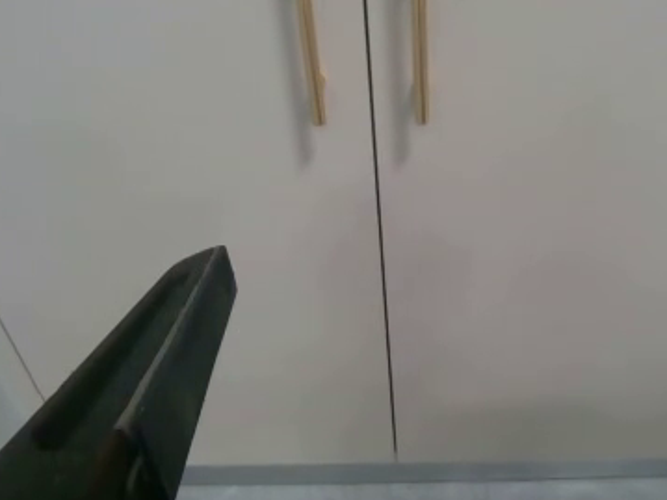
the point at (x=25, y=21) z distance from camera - 18.6 inches.
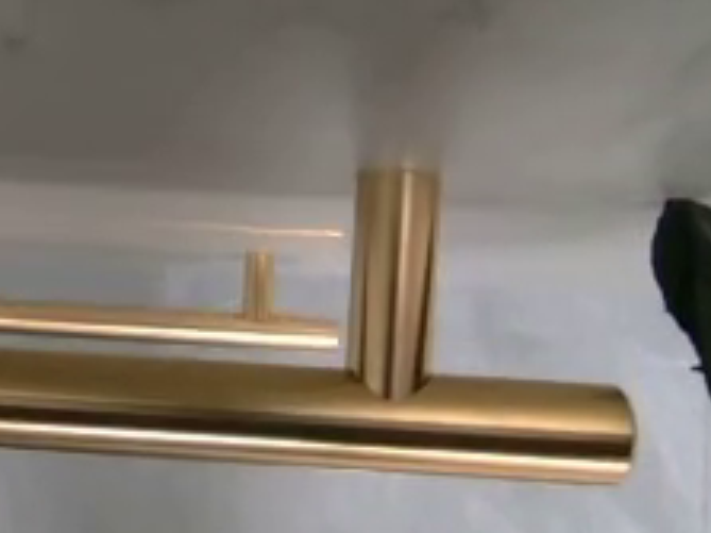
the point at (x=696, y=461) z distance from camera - 20.1 inches.
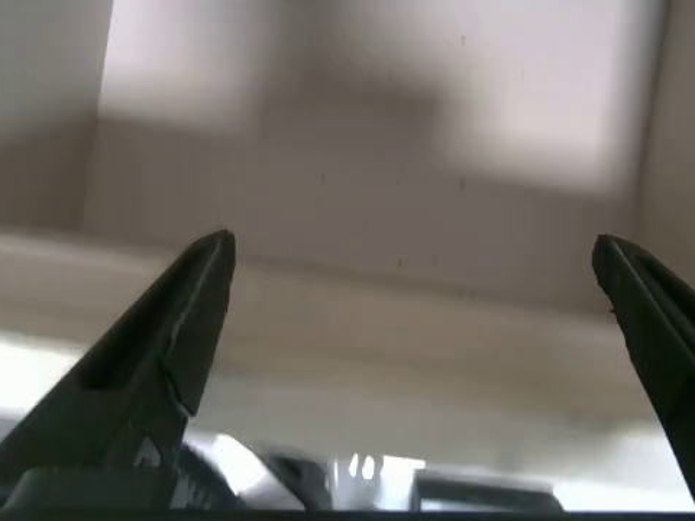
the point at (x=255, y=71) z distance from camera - 10.5 inches.
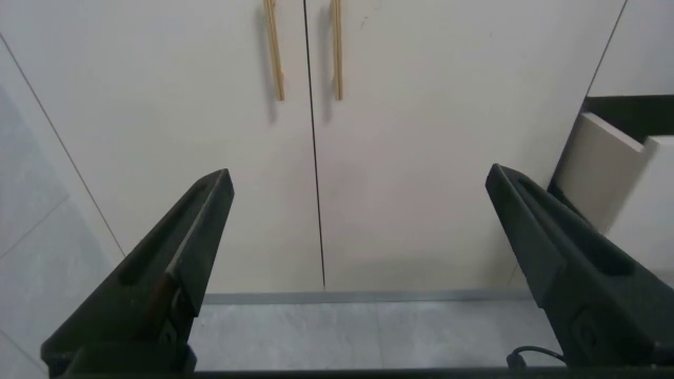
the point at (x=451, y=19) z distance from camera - 16.8 inches.
